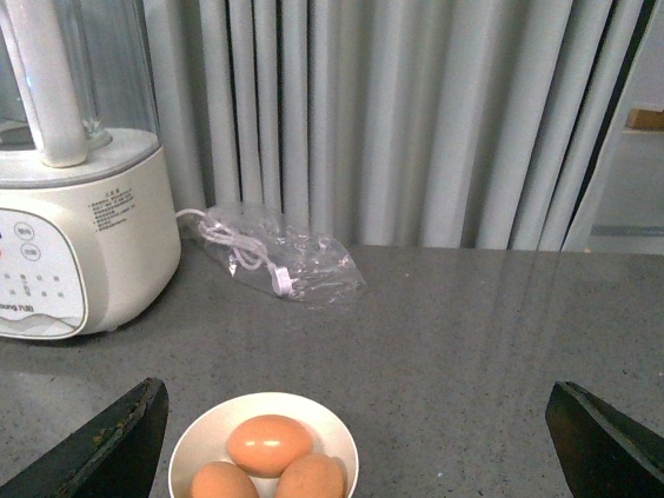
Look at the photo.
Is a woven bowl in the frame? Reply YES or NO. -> NO
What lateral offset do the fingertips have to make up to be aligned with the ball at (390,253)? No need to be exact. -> not in this picture
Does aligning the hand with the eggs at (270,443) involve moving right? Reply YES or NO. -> NO
